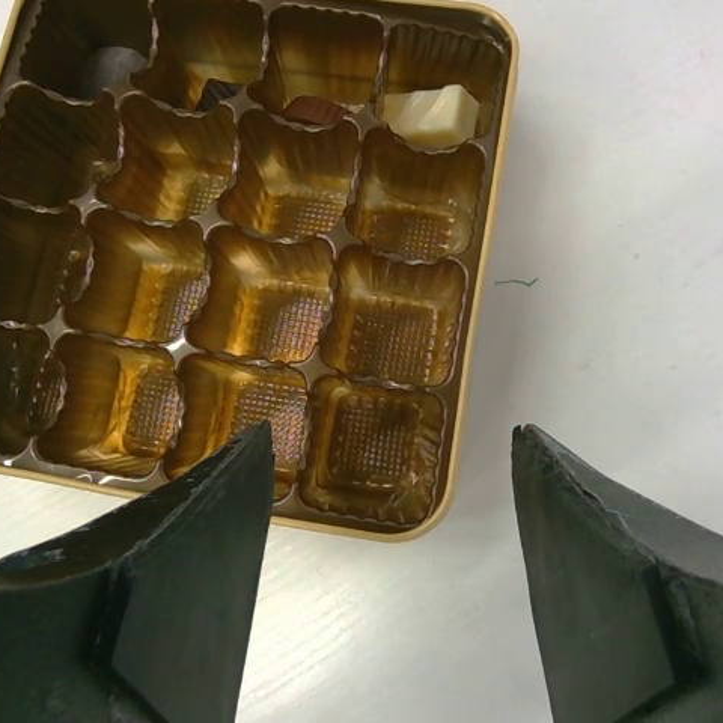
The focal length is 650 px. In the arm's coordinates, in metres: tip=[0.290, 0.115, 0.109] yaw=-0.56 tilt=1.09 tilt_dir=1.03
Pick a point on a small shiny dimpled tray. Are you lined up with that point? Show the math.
Small shiny dimpled tray: at (207, 270)
Going straight down, the gripper lands at: (401, 460)
Error right in the image ≈ -0.062 m
Error up in the image ≈ 0.060 m
Image right, in the arm's axes = (cos(yaw), sin(yaw)) = (cos(-0.56), sin(-0.56)) = (0.847, -0.531)
Image up, in the arm's axes = (-sin(yaw), cos(yaw)) = (0.531, 0.847)
Move = error right × image right + error up × image up = -0.062 × (0.847, -0.531) + 0.060 × (0.531, 0.847) = (-0.021, 0.084) m
New position = tip + move = (0.290, 0.115) + (-0.021, 0.084) = (0.269, 0.199) m
Length of the move = √((-0.021)² + 0.084²) = 0.087 m
Lined up (within 0.02 m)? 0.087 ≥ 0.02, so no
